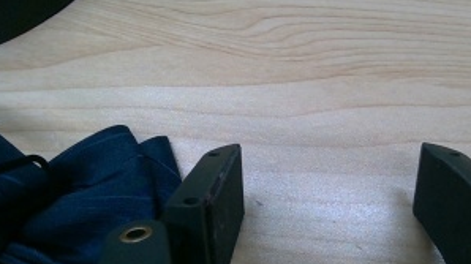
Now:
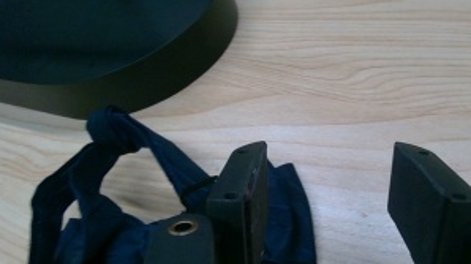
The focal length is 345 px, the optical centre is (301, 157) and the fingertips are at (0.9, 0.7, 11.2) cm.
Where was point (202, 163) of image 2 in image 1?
[39, 137]
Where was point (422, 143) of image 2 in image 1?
[337, 109]
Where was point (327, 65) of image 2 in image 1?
[223, 11]
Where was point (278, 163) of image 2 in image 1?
[147, 136]
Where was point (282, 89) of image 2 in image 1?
[161, 39]
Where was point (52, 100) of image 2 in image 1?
out of view
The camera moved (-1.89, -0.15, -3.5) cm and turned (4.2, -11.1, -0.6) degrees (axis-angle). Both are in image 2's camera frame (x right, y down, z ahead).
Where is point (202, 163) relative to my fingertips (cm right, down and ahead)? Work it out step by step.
In image 1: (39, 137)
Lens distortion: small
With the camera's turn undone = (39, 137) rotated by (-4.2, 11.1, 0.6) degrees = (132, 161)
Shift in x = 132 − 202 = -70 px
Pixels from centre = 132 − 301 = -169 px
Depth = (focal length × move right − pixels from centre × move ahead) ÷ shift = (345 × (-1.89) − (-169) × (-3.5)) ÷ (-70) = (-652.05 − 591.5) ÷ (-70) = -1243.55 ÷ (-70) = 17.8 cm
Right of the camera = (x − centre x) × depth ÷ focal length = (202 − 301) × 17.8 ÷ 345 = -5.1 cm
Down from the camera = (y − centre y) × depth ÷ focal length = (163 − 157) × 17.8 ÷ 345 = 0.3 cm
Offset = (right, down, depth) − fingertips = (-5.1, 0.3, 17.8) − (0.9, 0.7, 11.2) = (-6.0, -0.4, 6.6) cm
Is that point where the fingertips would close? no
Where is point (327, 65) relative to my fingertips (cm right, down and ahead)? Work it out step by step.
In image 1: (223, 11)
Lens distortion: small
With the camera's turn undone = (223, 11) rotated by (-4.2, 11.1, 0.6) degrees = (294, 43)
Shift in x = 294 − 327 = -33 px
Pixels from centre = 294 − 301 = -7 px
Depth = (focal length × move right − pixels from centre × move ahead) ÷ shift = (345 × (-1.89) − (-7) × (-3.5)) ÷ (-33) = (-652.05 − 24.5) ÷ (-33) = -676.55 ÷ (-33) = 20.5 cm
Right of the camera = (x − centre x) × depth ÷ focal length = (327 − 301) × 20.5 ÷ 345 = 1.5 cm
Down from the camera = (y − centre y) × depth ÷ focal length = (65 − 157) × 20.5 ÷ 345 = -5.5 cm
Offset = (right, down, depth) − fingertips = (1.5, -5.5, 20.5) − (0.9, 0.7, 11.2) = (0.6, -6.2, 9.3) cm
Is that point where the fingertips would close? no
